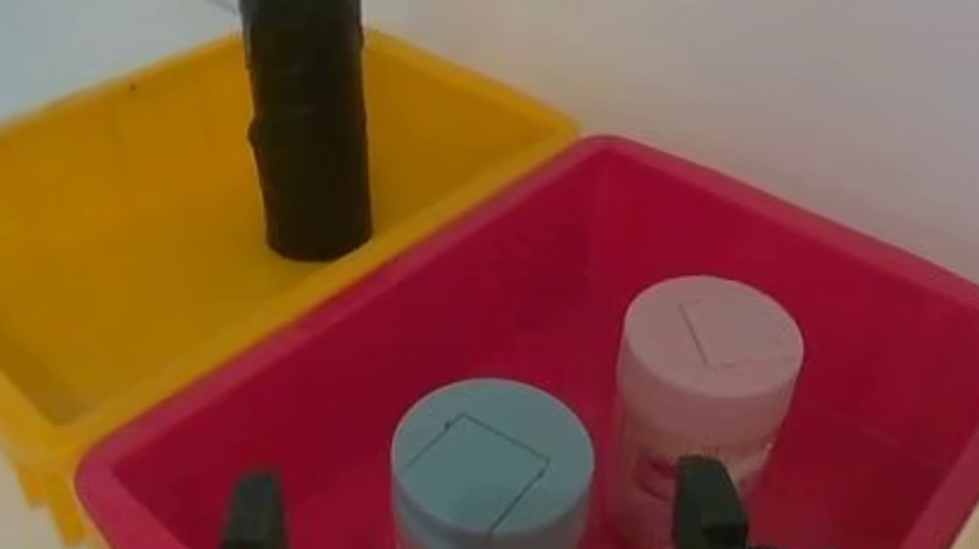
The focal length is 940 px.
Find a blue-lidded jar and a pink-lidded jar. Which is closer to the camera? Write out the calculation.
Blue-lidded jar: pixel (490, 509), depth ≈ 20.8 cm
Pink-lidded jar: pixel (709, 405), depth ≈ 24.1 cm
Depths: 20.8 < 24.1
Answer: blue-lidded jar
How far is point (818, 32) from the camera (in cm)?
35.0
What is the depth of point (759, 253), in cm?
32.6
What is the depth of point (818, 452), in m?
0.318
